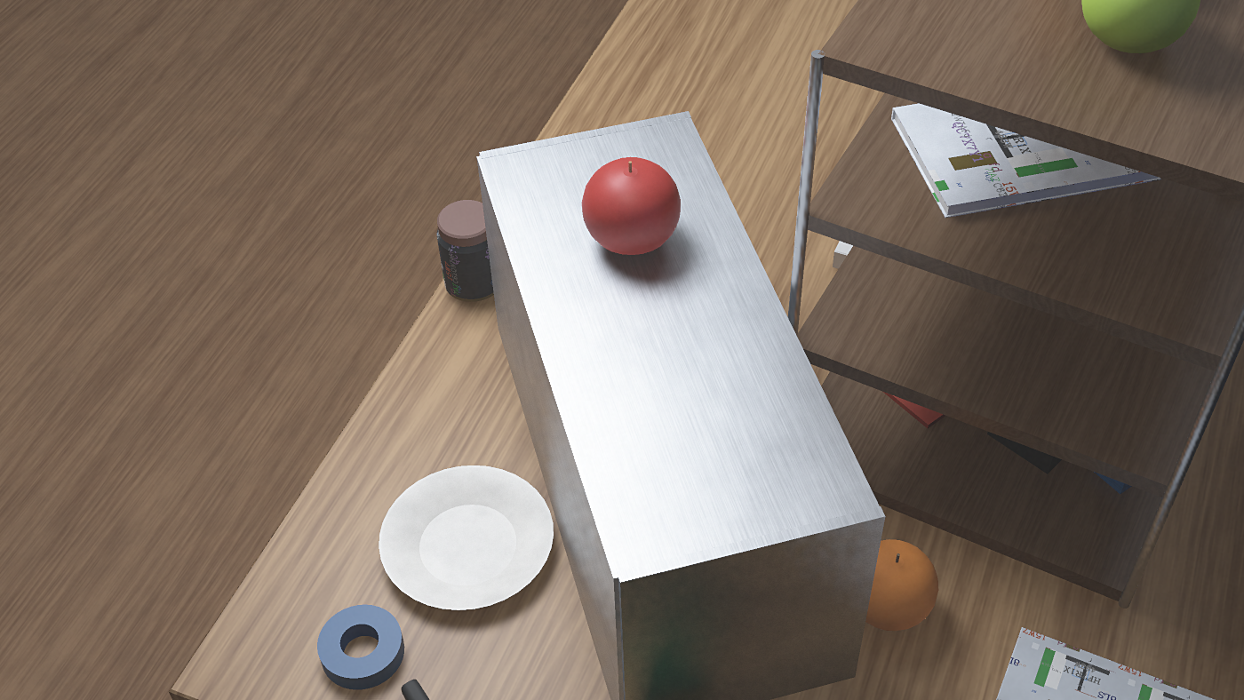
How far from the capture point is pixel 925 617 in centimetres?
122.6

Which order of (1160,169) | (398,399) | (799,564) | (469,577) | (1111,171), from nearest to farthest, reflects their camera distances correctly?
(1160,169)
(799,564)
(1111,171)
(469,577)
(398,399)

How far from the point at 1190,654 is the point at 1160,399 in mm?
217

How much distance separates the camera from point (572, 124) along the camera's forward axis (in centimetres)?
169.6

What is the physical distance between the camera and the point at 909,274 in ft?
4.250

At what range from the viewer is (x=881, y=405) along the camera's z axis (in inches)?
54.73

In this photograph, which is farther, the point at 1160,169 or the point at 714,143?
the point at 714,143

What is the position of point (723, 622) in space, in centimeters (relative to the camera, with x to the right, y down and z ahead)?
(7.5, 20.1, 109.6)

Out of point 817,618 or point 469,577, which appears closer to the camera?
point 817,618

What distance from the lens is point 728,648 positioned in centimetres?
112.7

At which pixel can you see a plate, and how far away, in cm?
(466,537), 131.5 cm

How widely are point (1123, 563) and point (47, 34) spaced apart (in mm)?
2348

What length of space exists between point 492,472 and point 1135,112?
644 millimetres

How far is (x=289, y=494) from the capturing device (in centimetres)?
211.3

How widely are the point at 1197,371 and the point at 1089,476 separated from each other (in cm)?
15.9

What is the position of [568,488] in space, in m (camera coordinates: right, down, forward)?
(-0.043, 0.109, 1.176)

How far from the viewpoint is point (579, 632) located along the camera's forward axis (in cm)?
125.2

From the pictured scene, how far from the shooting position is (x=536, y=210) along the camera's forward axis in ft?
4.168
